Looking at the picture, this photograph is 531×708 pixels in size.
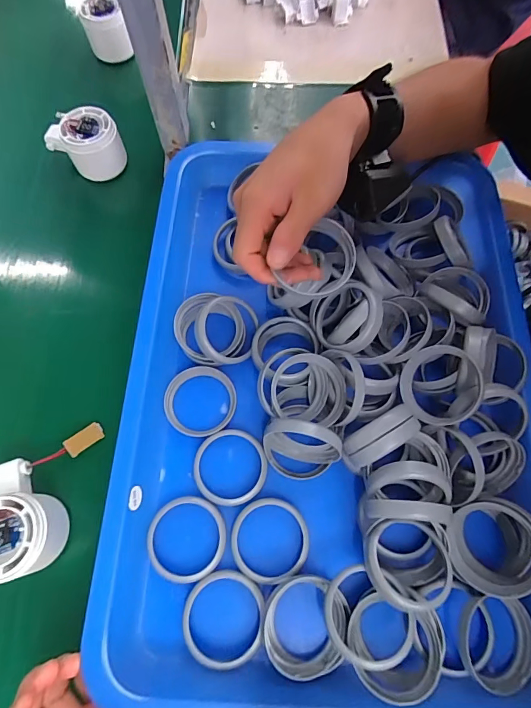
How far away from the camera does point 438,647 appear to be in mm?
260

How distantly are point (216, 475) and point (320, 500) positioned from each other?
8.5cm

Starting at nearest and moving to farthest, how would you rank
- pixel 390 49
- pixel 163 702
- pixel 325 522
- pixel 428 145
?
pixel 163 702
pixel 325 522
pixel 428 145
pixel 390 49

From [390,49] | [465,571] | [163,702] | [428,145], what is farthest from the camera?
[390,49]

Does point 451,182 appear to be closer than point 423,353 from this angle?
No

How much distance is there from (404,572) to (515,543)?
0.283 feet

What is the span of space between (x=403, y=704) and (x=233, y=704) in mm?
103

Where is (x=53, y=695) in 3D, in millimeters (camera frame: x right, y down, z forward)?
(-137, 219, 254)

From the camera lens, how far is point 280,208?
0.259 meters

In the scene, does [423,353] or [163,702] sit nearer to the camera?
[163,702]

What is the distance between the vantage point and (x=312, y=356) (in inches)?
12.20

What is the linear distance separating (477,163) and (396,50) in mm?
228

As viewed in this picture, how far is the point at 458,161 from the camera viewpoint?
40.5cm

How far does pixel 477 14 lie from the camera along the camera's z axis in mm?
691

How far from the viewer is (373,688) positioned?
24.5 cm

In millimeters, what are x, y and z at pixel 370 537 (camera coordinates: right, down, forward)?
(74, 129, 278)

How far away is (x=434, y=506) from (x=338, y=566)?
0.092 metres

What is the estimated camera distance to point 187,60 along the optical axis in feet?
1.627

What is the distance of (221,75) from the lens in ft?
1.594

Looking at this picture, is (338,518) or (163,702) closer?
(163,702)

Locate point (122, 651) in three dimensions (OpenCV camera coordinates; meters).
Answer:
(-0.096, 0.200, 0.265)

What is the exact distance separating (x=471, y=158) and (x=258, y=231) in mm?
283

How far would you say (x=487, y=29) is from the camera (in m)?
0.723
